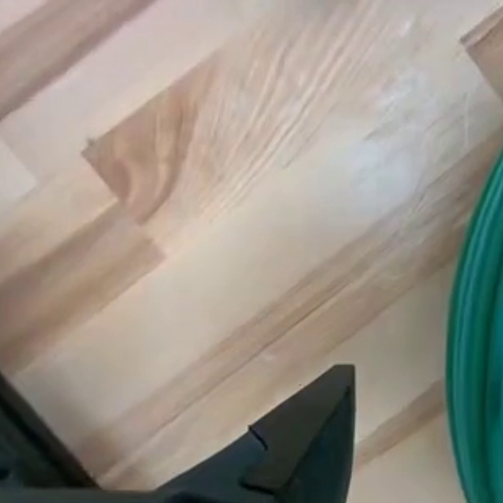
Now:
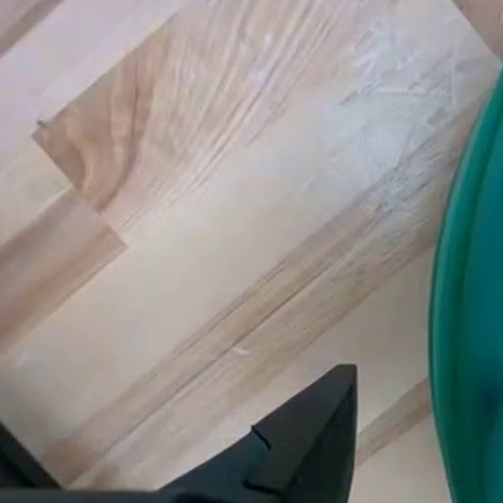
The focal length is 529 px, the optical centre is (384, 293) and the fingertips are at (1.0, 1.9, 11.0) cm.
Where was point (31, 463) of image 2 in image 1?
[66, 455]
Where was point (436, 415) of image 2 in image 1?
[453, 414]
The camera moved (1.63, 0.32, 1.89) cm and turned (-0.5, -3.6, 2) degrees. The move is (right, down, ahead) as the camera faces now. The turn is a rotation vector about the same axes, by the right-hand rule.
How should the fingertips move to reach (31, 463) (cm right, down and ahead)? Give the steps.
Same point in image 1: (66, 455)
Lens distortion: small
Corrected for the turn = (66, 455) rotated by (0.5, 3.6, -2) degrees = (116, 455)
Parallax in x = 116 − 31 = 85 px
Pixels from centre = 116 − 384 = -268 px
Depth = (focal length × move right − pixels from centre × move ahead) ÷ parallax = (529 × 1.63 − (-268) × 1.89) ÷ 85 = (862.27 − (-506.52)) ÷ 85 = 1368.79 ÷ 85 = 16.1 cm
Right of the camera ≈ -10.9 cm
Down from the camera ≈ 5.2 cm
From the fingertips = (right, down, depth) − fingertips = (-10.9, 5.2, 16.1) − (1.0, 1.9, 11.0) = (-11.9, 3.3, 5.1) cm
If I closed now, would that point be between the fingertips? no
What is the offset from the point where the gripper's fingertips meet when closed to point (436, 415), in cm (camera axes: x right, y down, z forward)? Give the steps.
Same point in image 1: (453, 414)
Lens distortion: small
Corrected for the turn = (453, 414) rotated by (0.5, 3.6, -2) degrees = (491, 407)
Parallax in x = 491 − 436 = 55 px
Pixels from centre = 491 − 384 = 107 px
Depth = (focal length × move right − pixels from centre × move ahead) ÷ parallax = (529 × 1.63 − 107 × 1.89) ÷ 55 = (862.27 − 202.23) ÷ 55 = 660.04 ÷ 55 = 12.0 cm
Right of the camera = (x − centre x) × depth ÷ focal length = (436 − 384) × 12.0 ÷ 529 = 1.2 cm
Down from the camera = (y − centre y) × depth ÷ focal length = (415 − 293) × 12.0 ÷ 529 = 2.8 cm
From the fingertips = (right, down, depth) − fingertips = (1.2, 2.8, 12.0) − (1.0, 1.9, 11.0) = (0.2, 0.9, 1.0) cm
If I closed now, would that point be between the fingertips? maybe
